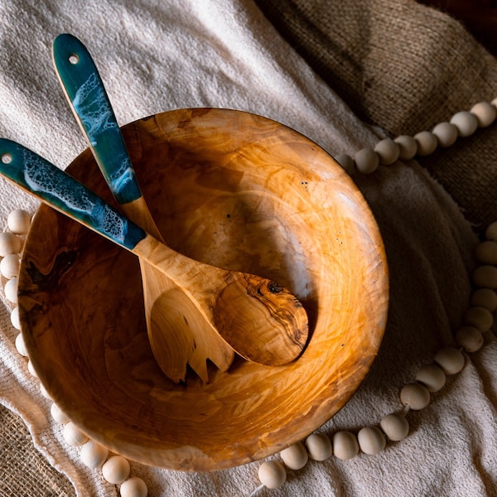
The Euclidean distance from the teal resin handle at column 95, row 115 to the white wooden bead at column 345, row 445 measures 0.33 m.
Judging from the image, the teal resin handle at column 95, row 115 is about 0.13 m long.
Measured across, the white wooden bead at column 345, row 445 comes to 0.02 m.
Physically, the olive wood salad server at column 119, row 173 is about 0.27 m in length.
